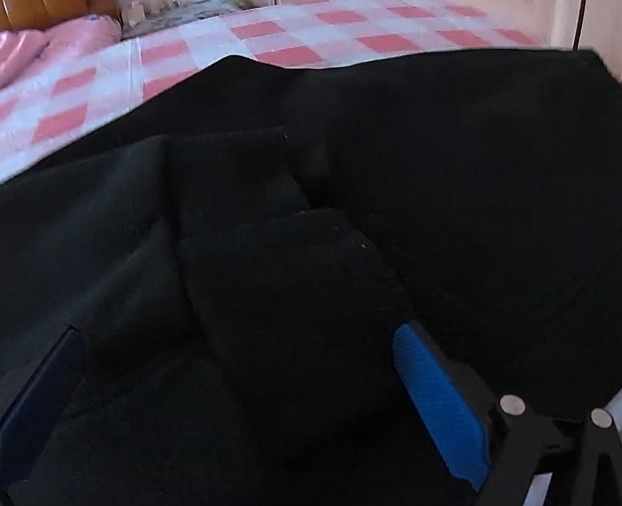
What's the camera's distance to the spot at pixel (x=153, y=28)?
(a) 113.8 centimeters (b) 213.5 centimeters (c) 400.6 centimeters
a

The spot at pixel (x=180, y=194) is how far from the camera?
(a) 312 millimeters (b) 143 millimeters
b

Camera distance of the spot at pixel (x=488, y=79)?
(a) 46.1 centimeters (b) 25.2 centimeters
b

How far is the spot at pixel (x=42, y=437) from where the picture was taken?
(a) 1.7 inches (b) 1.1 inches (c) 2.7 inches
c

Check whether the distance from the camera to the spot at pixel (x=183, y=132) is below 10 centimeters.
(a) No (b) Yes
a

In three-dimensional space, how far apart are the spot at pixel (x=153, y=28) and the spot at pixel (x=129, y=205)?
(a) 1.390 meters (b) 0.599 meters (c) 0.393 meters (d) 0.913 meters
a

